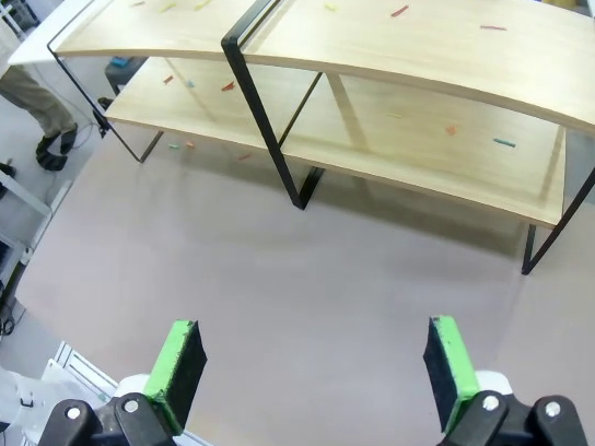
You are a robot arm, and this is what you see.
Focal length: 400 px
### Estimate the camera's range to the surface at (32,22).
Roughly 374.8 centimeters from the viewpoint.

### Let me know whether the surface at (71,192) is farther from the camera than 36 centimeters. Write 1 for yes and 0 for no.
1

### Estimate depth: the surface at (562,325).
It's roughly 49.0 centimeters from the lens.

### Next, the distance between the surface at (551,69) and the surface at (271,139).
It comes to 35.9 centimeters.

